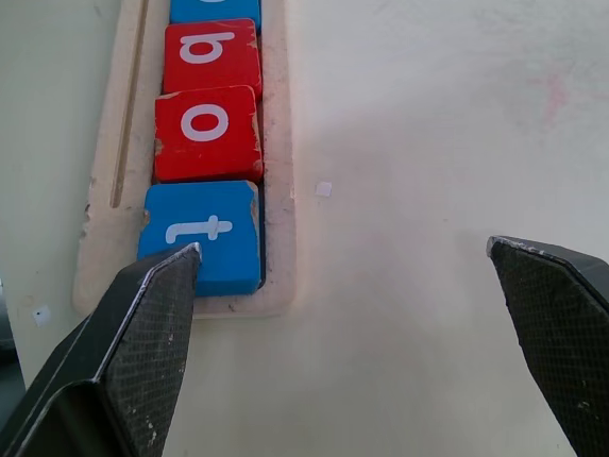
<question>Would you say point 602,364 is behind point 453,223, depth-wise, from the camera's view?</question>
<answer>no</answer>
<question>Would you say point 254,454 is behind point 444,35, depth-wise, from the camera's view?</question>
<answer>no</answer>
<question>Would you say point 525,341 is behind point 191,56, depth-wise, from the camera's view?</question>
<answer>no</answer>
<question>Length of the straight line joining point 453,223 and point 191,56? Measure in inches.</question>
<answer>4.0 inches</answer>
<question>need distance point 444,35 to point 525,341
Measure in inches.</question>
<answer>4.9 inches</answer>
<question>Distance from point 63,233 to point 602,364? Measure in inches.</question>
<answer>5.2 inches</answer>
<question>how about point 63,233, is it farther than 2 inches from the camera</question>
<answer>yes</answer>
